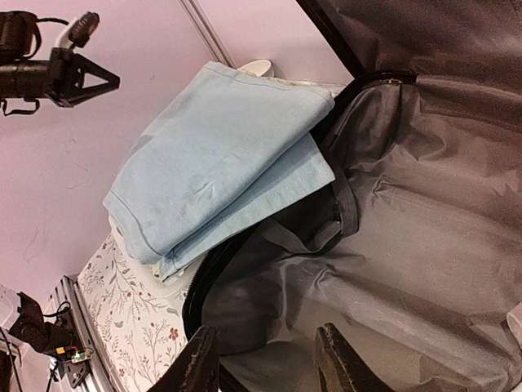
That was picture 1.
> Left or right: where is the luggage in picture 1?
right
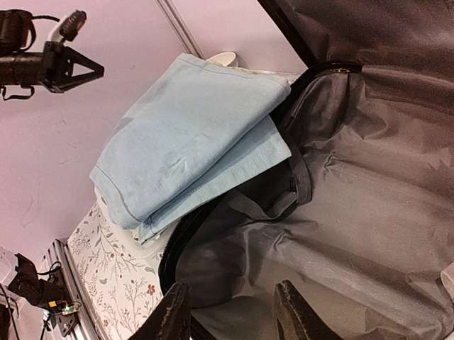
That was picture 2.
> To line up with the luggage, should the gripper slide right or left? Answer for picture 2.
right
